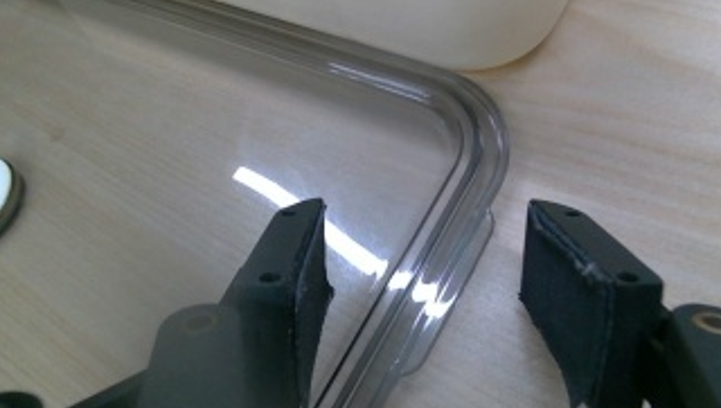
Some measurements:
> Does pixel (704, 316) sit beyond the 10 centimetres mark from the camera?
No
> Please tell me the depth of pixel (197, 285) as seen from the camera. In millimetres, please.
Approximately 134 millimetres.
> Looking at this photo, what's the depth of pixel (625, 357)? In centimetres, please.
The depth is 6.8 centimetres.
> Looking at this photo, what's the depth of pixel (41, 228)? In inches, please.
I'd estimate 6.2 inches.
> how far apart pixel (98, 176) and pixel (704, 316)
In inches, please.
My estimate is 6.5 inches.
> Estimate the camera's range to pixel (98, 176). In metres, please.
Pixel (98, 176) sits about 0.162 metres away.
